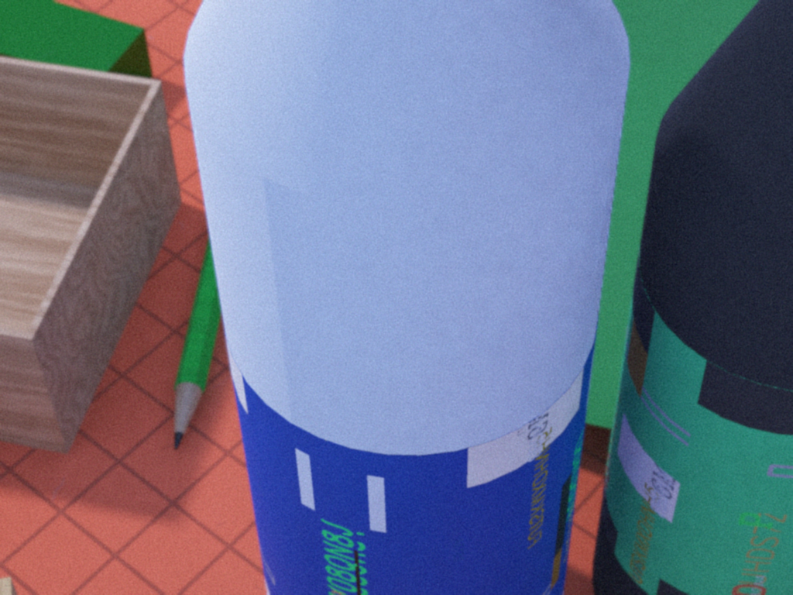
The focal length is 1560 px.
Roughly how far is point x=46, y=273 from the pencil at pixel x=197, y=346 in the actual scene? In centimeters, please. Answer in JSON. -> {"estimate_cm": 7.3}
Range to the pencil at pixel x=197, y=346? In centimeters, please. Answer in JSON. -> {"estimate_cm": 54.7}
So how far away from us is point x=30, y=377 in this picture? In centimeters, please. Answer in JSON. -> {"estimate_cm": 50.0}
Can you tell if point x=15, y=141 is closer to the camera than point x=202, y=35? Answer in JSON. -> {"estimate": false}
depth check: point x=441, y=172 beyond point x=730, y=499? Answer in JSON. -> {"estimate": false}
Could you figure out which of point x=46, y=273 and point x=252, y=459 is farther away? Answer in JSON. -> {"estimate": "point x=46, y=273"}
